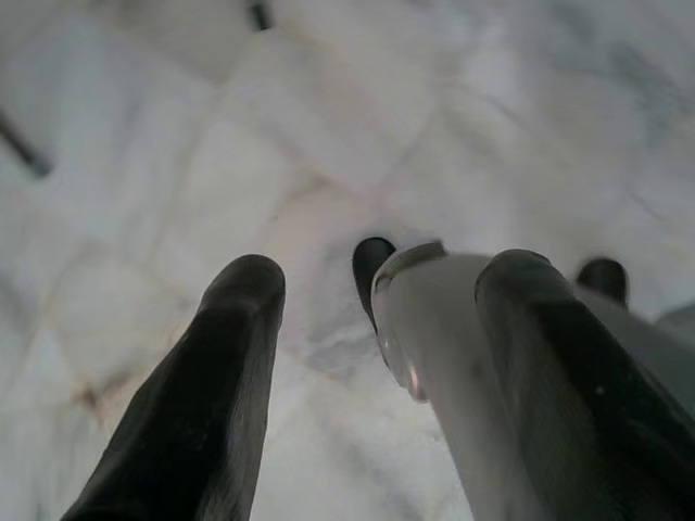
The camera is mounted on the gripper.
Q1. I need to know: is point (455,35) over 0.9 m from the camera? Answer yes or no.
A1. no

Q2. What's the range from the camera to point (350,109) in meters?
A2. ~0.587 m

Q3. Taking 1.2 m as the threshold, is point (647,186) beyond it from the camera? Answer yes or no.
A3. no

Q4. Please tell me the depth of point (551,329) as seen from the camera. In meters, please.
A4. ~0.072 m

Q5. How far does point (268,243) lie from the point of view of this shot in meters?
A5. ~0.599 m

Q6. Estimate the camera's range to point (248,156). In meters, please.
A6. ~0.595 m

